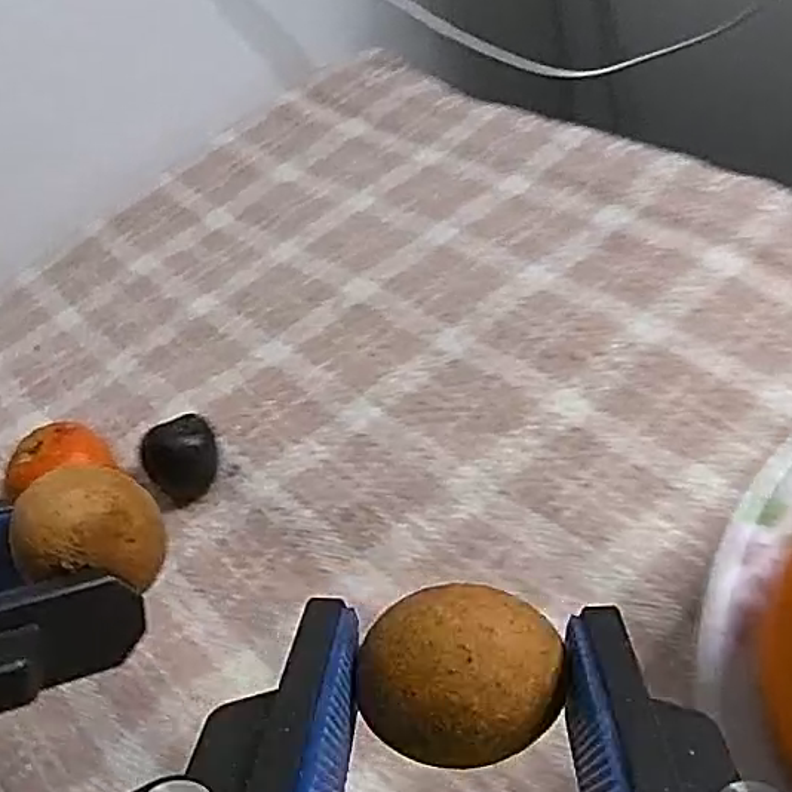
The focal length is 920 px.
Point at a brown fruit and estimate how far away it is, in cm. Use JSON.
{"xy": [457, 678], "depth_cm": 10.7}
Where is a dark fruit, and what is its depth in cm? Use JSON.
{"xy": [177, 450], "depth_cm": 26.1}
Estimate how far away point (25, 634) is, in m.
0.132
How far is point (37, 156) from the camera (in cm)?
37.5
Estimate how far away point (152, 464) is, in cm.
26.4
